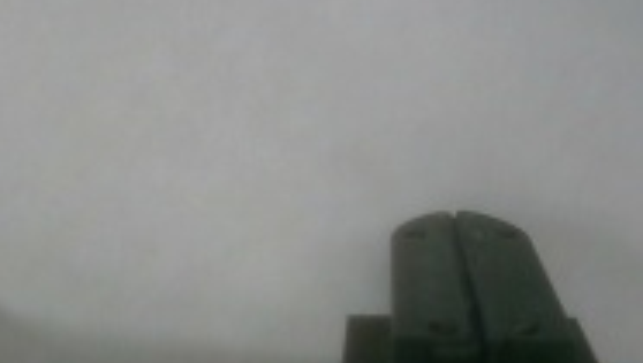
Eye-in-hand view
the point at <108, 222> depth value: 121 mm
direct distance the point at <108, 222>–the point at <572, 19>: 80 mm
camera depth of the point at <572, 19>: 117 mm
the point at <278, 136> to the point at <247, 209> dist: 12 mm
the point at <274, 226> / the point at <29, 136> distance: 43 mm
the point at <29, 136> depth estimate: 126 mm
